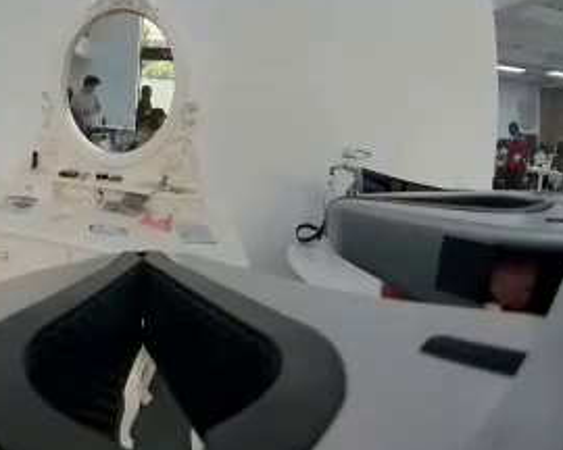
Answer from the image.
Comparing the dressing table at (84, 219) with the surface at (278, 238), the object at greater depth is the surface at (278, 238).
Subtracting the depth of the surface at (69, 26) from that of the surface at (370, 121) gives 47.0 cm.
The image puts the surface at (26, 163) at a depth of 92.8 cm.
Along the optical axis, the surface at (390, 167) lies beyond the surface at (165, 155) by 29.7 cm.
Measured in 3D, the distance from the dressing table at (84, 219) to the surface at (390, 167) is 118.5 cm.
The direct distance between the surface at (370, 121) and the surface at (26, 163) works out to 137.5 cm.
